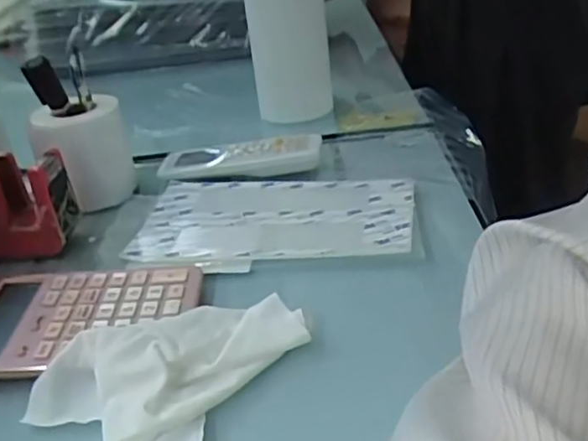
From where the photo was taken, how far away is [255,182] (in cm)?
61.3

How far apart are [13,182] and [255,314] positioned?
274 mm

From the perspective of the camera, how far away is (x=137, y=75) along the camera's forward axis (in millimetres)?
1069

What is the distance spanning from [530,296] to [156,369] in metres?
0.206

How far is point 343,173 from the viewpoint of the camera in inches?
24.09

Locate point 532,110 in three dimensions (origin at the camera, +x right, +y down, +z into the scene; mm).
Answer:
(450, -209, 1252)

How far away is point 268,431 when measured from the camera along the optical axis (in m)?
0.361

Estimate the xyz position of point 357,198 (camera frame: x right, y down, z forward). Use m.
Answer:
(0.054, -0.019, 0.561)

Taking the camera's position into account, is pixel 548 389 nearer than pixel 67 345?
Yes

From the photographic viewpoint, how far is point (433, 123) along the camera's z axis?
70.9 cm

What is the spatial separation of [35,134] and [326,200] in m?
0.276

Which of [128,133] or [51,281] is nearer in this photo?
[51,281]

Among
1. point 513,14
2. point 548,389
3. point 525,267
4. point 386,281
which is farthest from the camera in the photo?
point 513,14

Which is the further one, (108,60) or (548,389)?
(108,60)

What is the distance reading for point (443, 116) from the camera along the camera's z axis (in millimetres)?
717

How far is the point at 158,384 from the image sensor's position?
14.40 inches

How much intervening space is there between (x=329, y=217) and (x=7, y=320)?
255mm

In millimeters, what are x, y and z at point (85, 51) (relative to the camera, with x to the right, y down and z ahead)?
(-337, -273, 1049)

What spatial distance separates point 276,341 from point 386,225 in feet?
0.528

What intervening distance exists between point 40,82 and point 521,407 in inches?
19.35

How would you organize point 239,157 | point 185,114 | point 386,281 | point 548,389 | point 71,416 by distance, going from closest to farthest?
point 548,389
point 71,416
point 386,281
point 239,157
point 185,114

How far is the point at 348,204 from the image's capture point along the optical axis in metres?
0.553

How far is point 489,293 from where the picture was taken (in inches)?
13.94
